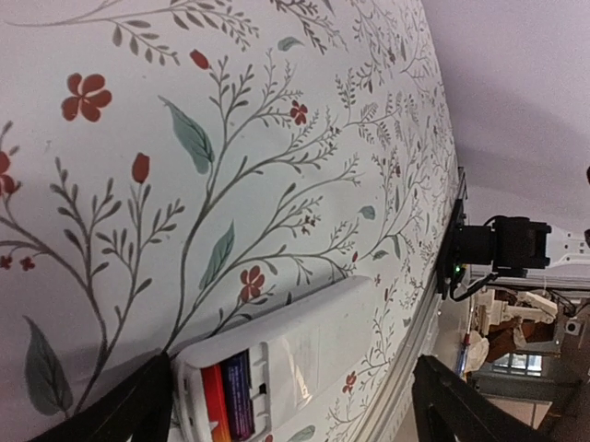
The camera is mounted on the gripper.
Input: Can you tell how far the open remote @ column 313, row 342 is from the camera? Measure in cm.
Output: 13.7 cm
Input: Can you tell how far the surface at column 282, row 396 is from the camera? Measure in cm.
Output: 12.0 cm
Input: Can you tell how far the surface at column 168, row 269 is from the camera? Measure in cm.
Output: 10.0 cm
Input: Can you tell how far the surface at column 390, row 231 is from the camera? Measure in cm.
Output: 25.1 cm
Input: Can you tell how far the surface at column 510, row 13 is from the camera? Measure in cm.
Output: 37.2 cm
